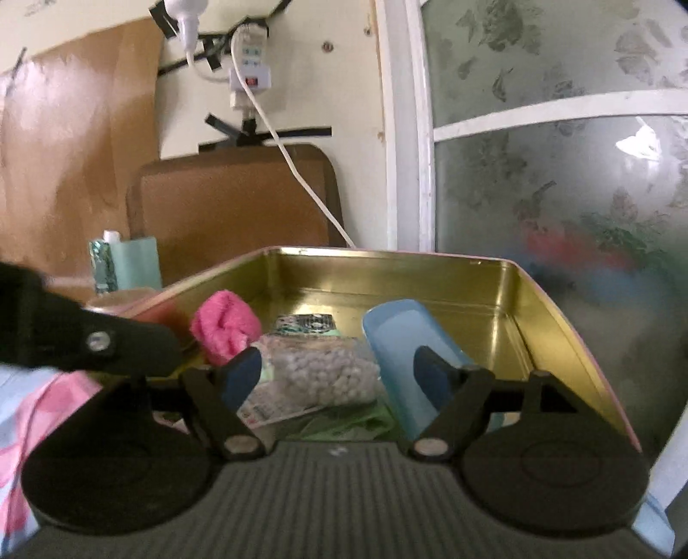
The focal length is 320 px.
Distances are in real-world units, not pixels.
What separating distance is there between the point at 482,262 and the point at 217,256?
399 mm

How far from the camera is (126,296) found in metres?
0.304

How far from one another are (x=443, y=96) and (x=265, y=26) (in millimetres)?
329

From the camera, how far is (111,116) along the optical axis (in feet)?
1.348

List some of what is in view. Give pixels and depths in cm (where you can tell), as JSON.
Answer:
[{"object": "blue case", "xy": [399, 343]}, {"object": "pink towel", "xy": [225, 328], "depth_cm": 24.1}]

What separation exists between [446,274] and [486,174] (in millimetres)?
157

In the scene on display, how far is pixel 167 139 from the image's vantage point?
0.467 metres

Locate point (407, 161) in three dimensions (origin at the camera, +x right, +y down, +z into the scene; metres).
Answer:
(0.130, -0.197, 0.533)

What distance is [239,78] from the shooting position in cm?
40.0

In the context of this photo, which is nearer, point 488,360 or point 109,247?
point 488,360

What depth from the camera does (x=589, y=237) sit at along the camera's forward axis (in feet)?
0.767

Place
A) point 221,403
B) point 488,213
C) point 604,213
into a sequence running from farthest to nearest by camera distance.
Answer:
point 488,213
point 604,213
point 221,403

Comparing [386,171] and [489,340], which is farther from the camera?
[386,171]

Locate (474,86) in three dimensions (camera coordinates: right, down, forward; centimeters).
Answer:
(19.5, -26.0, 35.9)

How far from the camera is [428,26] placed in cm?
41.9

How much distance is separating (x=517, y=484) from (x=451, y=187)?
485mm

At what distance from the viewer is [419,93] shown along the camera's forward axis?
48.4 centimetres

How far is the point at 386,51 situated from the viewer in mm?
484
